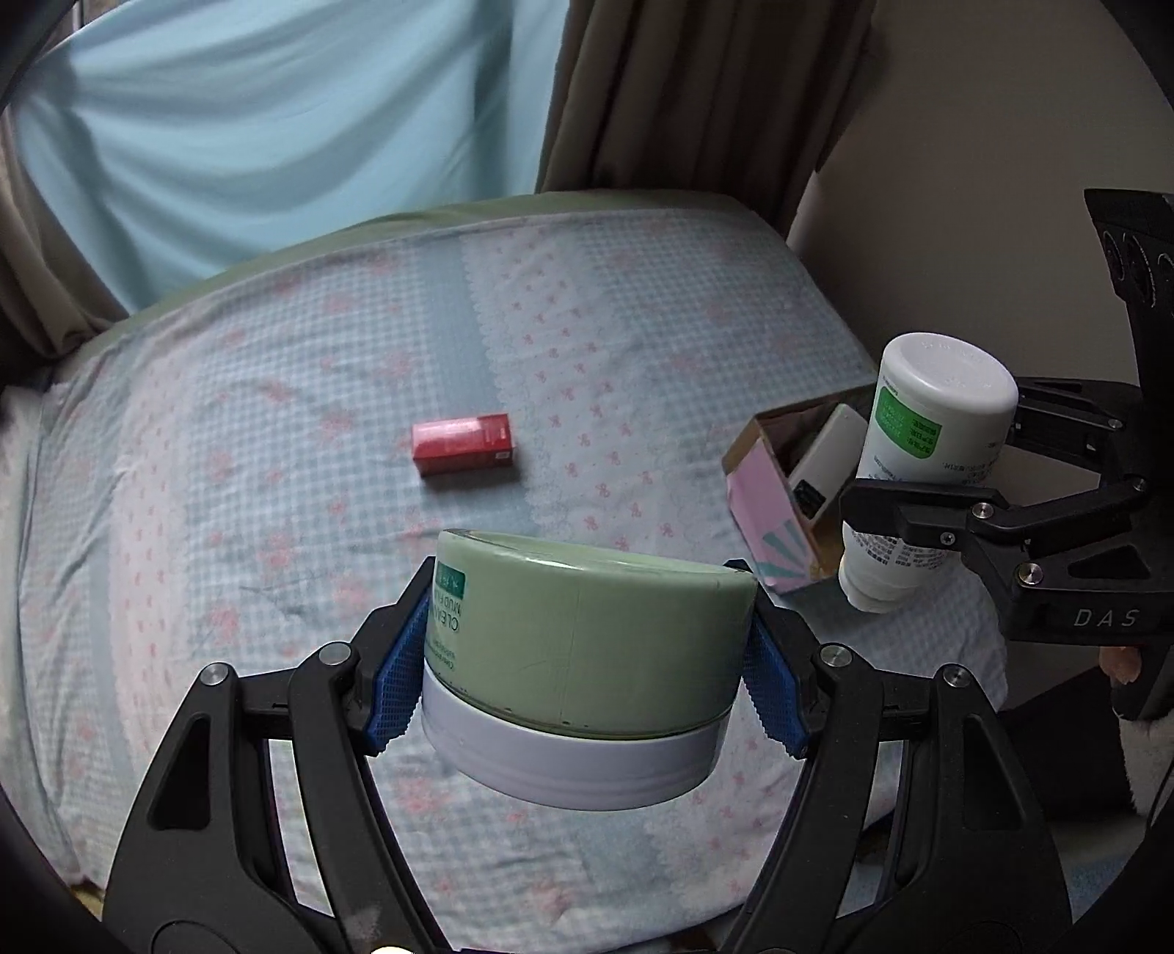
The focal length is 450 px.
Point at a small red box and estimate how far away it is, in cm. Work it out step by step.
Pixel: (463, 445)
Edge pixels: (411, 452), (511, 437)
Size in the image = √((511 - 411)² + (452 - 437)²) = 101 px
Real size ≈ 10.1 cm
Distance from the camera = focal length × real size / size in the image = 450 × 10.1 / 101 = 45.0 cm
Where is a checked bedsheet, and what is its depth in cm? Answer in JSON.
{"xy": [294, 441], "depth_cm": 44.7}
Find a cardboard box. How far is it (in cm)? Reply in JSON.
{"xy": [778, 485], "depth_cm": 39.3}
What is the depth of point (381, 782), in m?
0.30
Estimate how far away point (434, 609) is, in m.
0.08
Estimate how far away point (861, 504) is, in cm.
11.7
